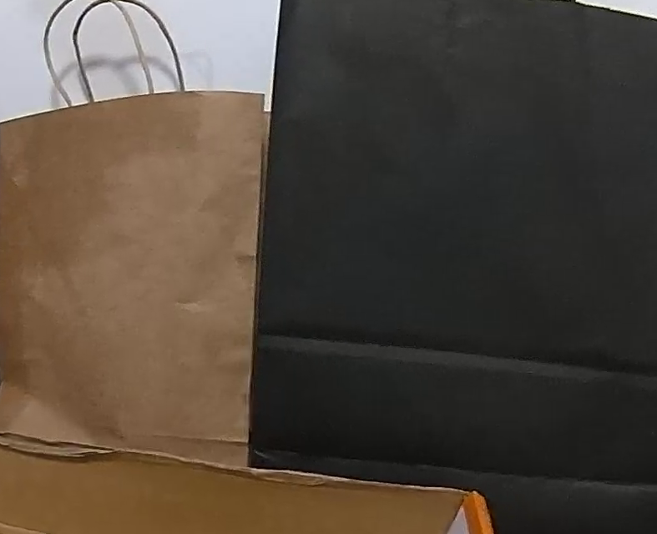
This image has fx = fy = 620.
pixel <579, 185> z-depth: 301 millimetres.
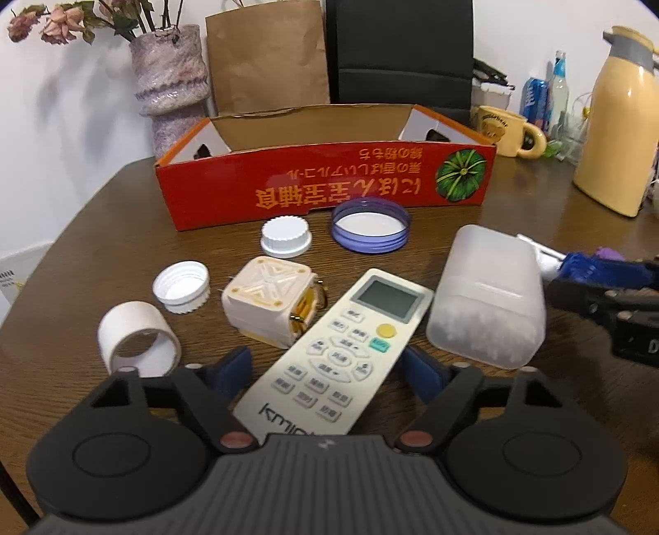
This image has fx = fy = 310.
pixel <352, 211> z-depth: 274 millimetres.
